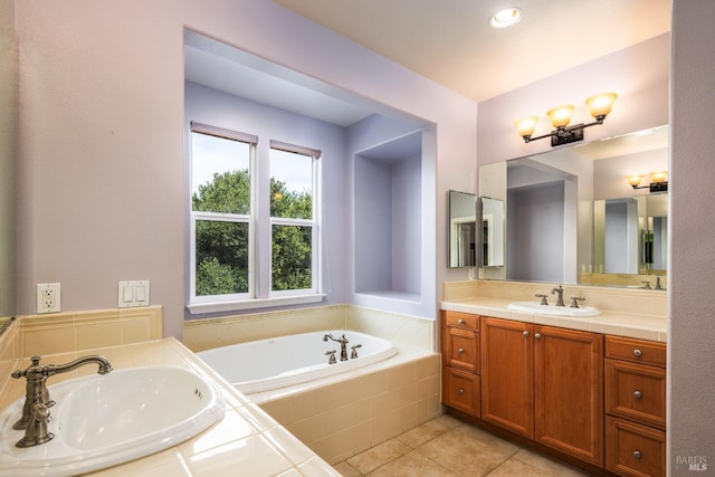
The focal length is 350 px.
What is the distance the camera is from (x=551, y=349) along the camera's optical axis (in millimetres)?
2158

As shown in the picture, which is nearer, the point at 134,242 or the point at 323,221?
the point at 134,242

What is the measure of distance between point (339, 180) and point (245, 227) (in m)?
1.12

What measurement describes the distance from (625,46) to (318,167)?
8.43 ft

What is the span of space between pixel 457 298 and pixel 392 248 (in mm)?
1241

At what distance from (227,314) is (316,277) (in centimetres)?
96

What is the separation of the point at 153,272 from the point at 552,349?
2.28 metres

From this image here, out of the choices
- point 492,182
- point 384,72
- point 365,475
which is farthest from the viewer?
point 492,182

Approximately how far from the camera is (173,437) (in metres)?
0.75

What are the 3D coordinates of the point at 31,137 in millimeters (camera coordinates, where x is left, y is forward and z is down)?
(1236, 1313, -382)

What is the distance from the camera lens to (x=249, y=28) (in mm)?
1861

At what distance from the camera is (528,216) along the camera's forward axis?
2865 mm

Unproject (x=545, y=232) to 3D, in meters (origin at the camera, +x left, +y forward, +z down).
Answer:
(-1.50, 2.76, -0.04)

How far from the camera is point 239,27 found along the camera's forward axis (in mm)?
1827

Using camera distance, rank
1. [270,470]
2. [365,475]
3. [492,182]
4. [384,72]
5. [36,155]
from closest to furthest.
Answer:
1. [270,470]
2. [36,155]
3. [365,475]
4. [384,72]
5. [492,182]

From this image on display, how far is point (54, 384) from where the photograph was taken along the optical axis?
3.33 ft

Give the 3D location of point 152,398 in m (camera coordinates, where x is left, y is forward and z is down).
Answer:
(0.65, 1.10, 0.51)

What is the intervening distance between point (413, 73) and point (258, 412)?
101 inches

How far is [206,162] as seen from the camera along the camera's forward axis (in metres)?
2.94

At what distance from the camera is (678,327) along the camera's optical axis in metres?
1.26

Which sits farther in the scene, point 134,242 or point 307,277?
point 307,277

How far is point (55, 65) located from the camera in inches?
53.7

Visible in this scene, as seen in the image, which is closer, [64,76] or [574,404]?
[64,76]
